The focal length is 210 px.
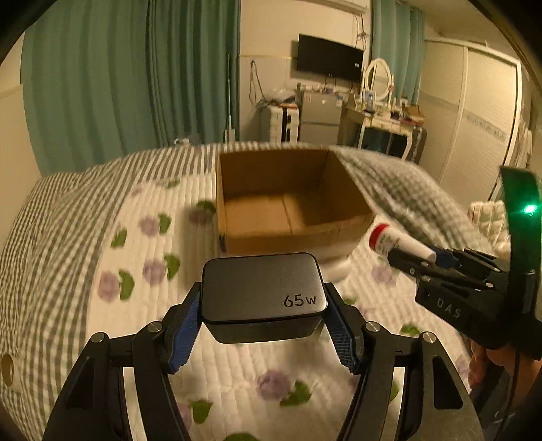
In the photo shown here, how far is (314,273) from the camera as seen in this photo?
10.8 centimetres

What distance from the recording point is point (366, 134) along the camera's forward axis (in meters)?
2.01

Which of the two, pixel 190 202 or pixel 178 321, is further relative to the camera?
pixel 190 202

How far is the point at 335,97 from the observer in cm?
154.7

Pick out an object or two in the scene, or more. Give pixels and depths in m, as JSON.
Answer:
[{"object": "charger", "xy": [263, 293], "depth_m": 0.100}]

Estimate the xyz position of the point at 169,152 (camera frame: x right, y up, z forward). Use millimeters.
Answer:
(-278, 238, 548)

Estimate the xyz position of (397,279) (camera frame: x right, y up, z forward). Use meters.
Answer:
(0.235, -0.082, 0.302)

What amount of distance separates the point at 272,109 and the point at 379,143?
58.17 inches

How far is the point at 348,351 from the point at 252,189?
38.1 centimetres

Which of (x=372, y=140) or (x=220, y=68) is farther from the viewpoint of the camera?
(x=372, y=140)

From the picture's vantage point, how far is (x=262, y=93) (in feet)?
5.87

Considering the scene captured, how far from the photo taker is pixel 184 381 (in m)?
0.19

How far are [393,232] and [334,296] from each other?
14.1 cm

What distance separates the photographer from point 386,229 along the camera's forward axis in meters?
0.20

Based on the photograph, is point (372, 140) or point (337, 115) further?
point (372, 140)

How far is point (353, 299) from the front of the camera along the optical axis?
0.30 meters

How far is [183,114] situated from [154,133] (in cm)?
37.9

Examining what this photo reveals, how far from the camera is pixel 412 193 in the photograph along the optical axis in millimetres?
388
